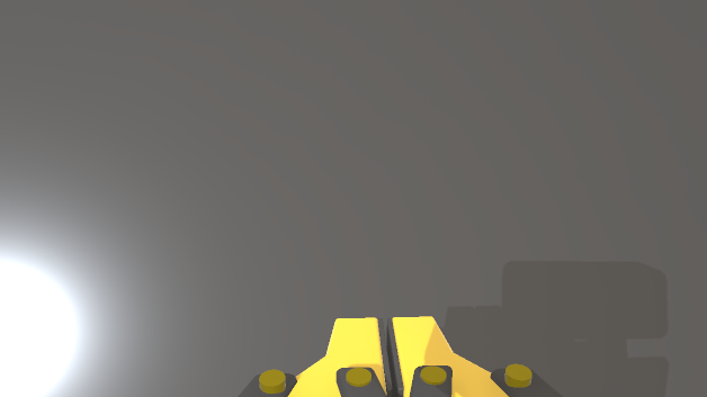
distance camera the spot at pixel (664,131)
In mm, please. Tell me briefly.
It's 296mm away.
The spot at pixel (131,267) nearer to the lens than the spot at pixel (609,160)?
yes
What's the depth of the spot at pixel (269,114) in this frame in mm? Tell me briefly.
About 263mm from the camera.
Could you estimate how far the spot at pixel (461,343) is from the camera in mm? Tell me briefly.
256mm.
